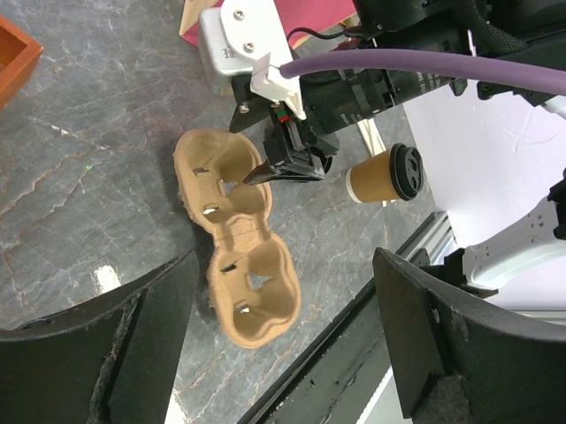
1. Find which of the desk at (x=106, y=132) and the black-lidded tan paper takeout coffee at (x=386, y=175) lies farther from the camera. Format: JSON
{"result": "black-lidded tan paper takeout coffee"}
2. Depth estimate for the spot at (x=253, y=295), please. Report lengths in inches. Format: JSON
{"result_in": 15.2}
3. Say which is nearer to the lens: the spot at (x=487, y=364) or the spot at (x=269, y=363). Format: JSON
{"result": "spot at (x=487, y=364)"}
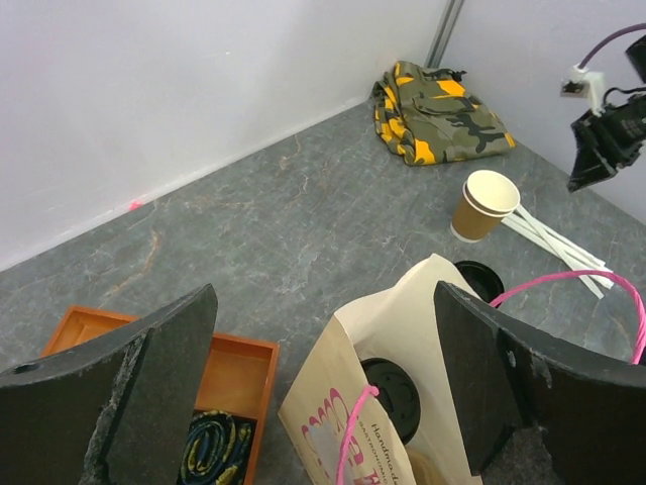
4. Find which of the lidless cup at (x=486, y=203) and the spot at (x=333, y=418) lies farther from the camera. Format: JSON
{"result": "lidless cup at (x=486, y=203)"}
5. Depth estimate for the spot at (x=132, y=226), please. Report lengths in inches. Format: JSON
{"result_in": 24.2}
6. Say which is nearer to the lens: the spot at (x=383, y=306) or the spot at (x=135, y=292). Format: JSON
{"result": "spot at (x=383, y=306)"}
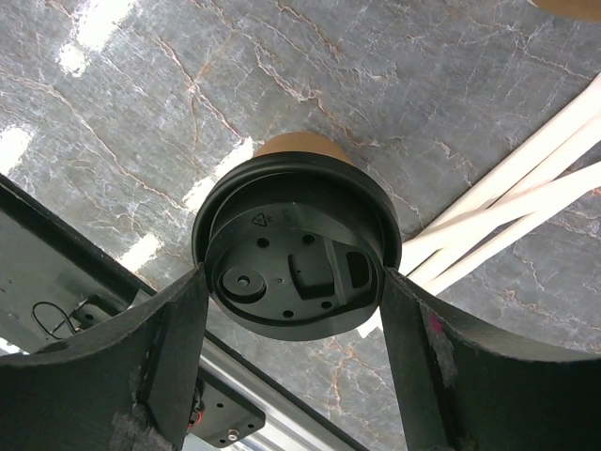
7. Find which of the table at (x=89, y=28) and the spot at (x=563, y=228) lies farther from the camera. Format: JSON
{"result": "spot at (x=563, y=228)"}
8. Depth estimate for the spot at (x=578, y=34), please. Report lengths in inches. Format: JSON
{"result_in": 7.6}
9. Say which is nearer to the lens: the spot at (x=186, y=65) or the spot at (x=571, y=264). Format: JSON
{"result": "spot at (x=186, y=65)"}
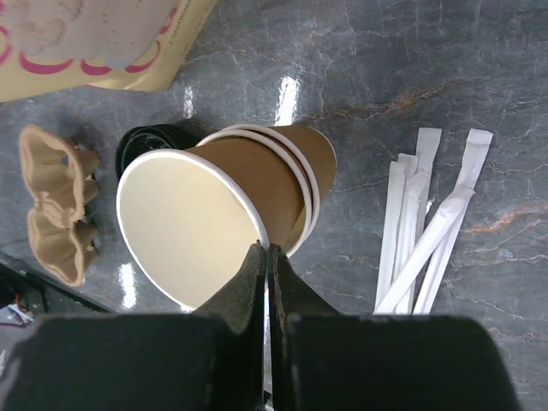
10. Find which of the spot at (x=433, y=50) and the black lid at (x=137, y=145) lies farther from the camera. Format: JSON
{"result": "black lid at (x=137, y=145)"}
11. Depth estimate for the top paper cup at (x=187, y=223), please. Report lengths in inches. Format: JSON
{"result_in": 7.7}
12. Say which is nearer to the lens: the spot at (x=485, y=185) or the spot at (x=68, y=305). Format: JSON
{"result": "spot at (x=485, y=185)"}
